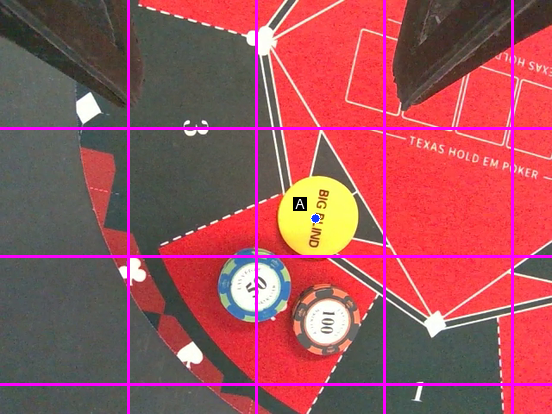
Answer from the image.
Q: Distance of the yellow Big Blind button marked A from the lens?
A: 20 cm, roughly.
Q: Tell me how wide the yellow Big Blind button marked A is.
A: It measures about 5 cm.
